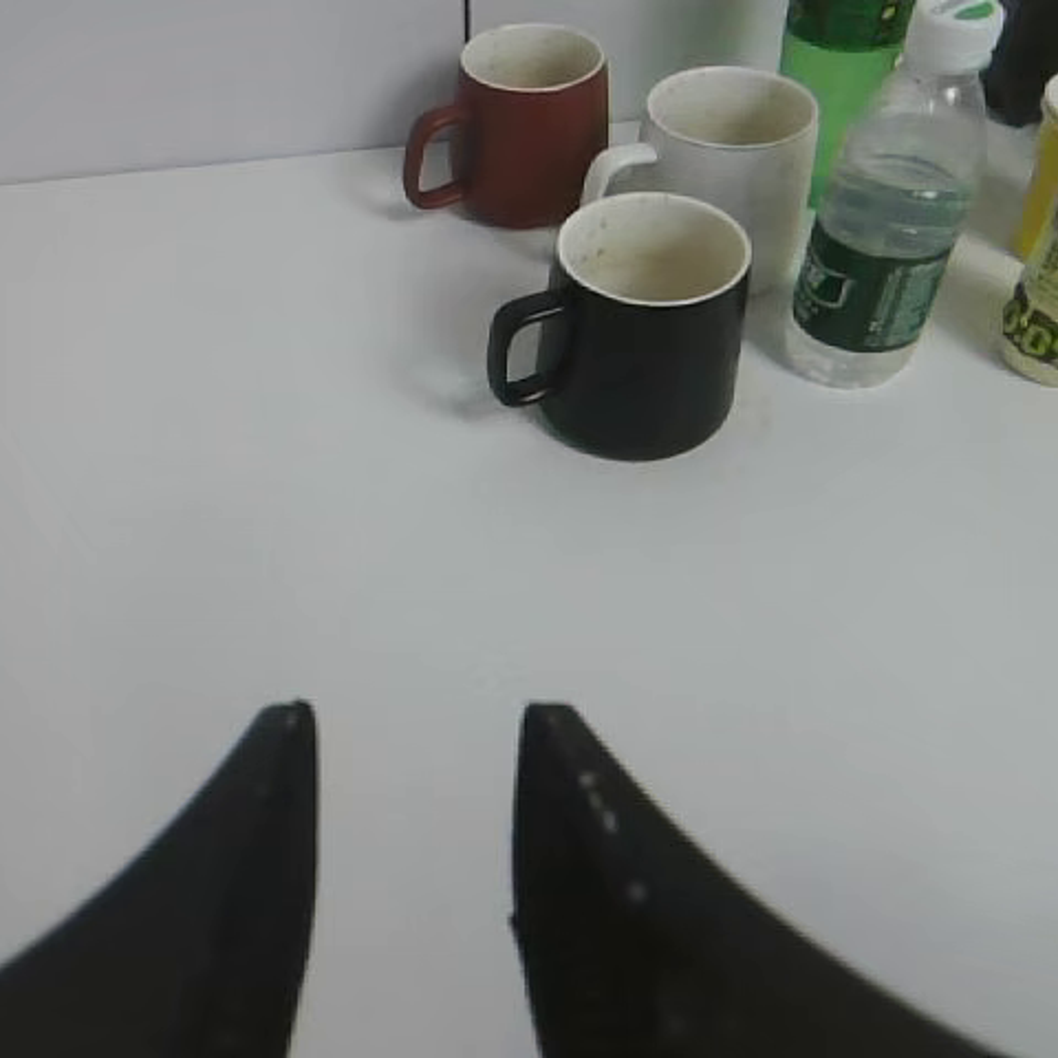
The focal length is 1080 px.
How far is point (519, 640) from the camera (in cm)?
42.7
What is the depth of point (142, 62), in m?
0.64
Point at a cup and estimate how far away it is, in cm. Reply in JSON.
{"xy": [527, 115], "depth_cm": 56.8}
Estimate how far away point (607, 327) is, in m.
0.44
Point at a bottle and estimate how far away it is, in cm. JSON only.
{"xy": [895, 208], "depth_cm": 44.9}
